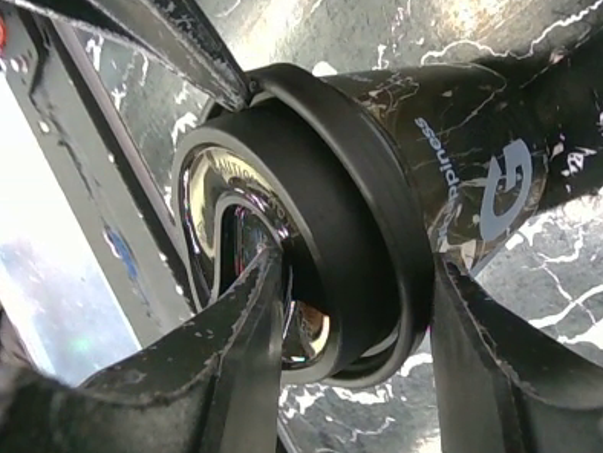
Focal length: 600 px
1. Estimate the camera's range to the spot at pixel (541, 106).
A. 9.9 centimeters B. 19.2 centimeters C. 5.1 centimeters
B.
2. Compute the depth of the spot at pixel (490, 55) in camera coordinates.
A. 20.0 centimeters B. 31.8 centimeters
A.
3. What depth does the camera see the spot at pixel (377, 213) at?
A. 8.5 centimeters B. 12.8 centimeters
B.
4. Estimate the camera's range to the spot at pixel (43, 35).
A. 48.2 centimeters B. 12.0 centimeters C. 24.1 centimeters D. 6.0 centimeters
A.
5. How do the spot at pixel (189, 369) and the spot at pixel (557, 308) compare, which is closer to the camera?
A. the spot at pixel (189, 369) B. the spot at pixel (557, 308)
A.
